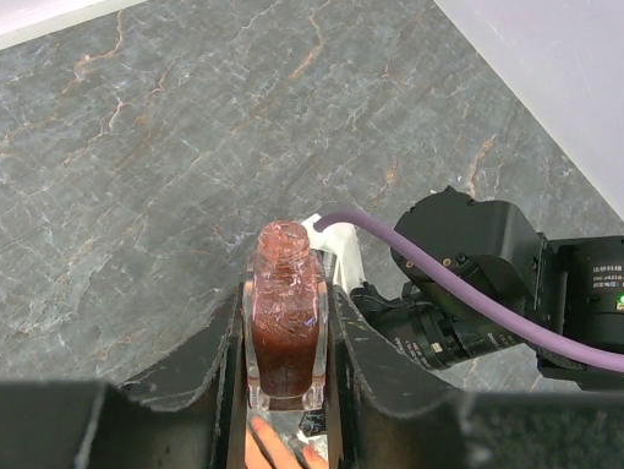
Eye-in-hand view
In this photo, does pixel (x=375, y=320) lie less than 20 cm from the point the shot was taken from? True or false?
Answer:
false
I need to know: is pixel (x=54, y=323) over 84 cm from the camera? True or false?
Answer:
false
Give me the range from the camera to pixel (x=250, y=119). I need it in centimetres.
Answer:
53.8 cm
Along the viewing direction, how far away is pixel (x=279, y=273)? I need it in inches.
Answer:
4.5 in
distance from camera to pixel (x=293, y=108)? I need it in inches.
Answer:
22.1 in
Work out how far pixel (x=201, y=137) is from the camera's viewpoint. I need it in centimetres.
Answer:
51.1 cm
